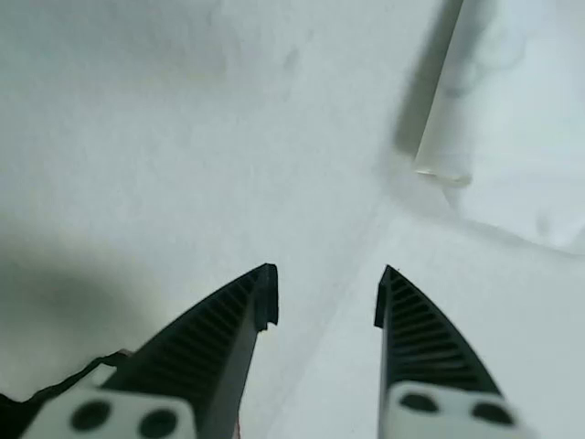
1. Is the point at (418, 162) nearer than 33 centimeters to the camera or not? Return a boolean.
True
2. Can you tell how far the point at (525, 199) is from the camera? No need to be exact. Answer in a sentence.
The camera is separated from the point at (525, 199) by 20 centimeters.
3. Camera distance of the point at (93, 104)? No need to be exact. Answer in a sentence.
The estimated depth of the point at (93, 104) from the camera is 20 centimeters.
